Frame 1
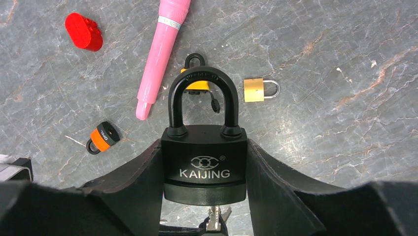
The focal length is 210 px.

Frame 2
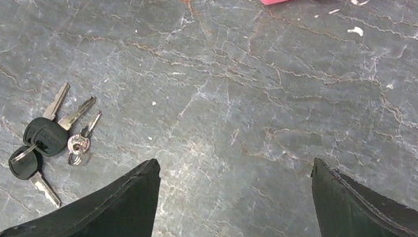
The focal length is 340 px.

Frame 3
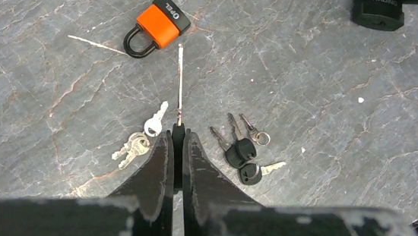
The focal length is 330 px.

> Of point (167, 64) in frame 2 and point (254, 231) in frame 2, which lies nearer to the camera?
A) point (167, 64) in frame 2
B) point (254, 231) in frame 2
B) point (254, 231) in frame 2
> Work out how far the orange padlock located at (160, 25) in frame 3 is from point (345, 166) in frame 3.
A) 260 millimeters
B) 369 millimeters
A) 260 millimeters
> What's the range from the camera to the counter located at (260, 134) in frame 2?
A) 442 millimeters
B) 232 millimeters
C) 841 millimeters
B) 232 millimeters
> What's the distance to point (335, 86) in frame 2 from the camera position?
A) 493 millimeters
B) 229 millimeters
B) 229 millimeters
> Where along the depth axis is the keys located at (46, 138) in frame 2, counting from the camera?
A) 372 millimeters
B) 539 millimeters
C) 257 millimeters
C) 257 millimeters
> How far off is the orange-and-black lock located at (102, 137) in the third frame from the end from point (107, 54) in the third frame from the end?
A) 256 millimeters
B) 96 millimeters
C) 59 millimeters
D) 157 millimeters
D) 157 millimeters
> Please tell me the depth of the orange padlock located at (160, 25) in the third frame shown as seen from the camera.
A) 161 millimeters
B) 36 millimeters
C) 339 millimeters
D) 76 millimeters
C) 339 millimeters
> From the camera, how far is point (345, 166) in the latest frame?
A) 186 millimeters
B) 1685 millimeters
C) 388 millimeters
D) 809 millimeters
C) 388 millimeters
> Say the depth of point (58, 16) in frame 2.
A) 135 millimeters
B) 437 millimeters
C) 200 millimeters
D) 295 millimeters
D) 295 millimeters
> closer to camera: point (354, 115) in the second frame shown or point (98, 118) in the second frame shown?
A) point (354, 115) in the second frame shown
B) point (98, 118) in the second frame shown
A) point (354, 115) in the second frame shown
